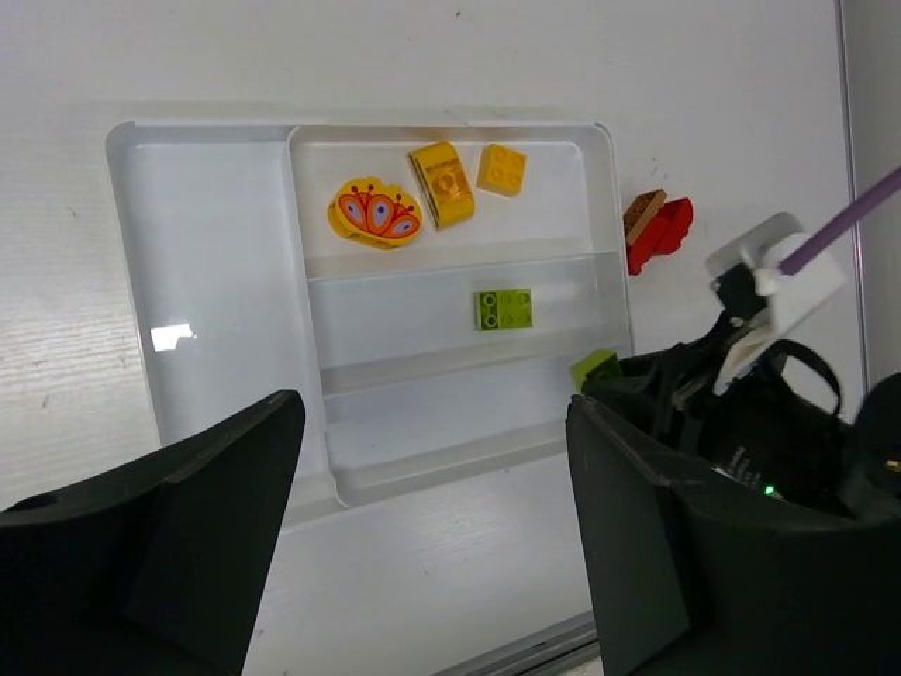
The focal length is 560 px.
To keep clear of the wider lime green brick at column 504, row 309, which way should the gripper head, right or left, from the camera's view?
left
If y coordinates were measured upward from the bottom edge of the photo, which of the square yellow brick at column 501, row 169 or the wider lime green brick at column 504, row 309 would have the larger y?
the square yellow brick
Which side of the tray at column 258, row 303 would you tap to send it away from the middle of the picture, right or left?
right
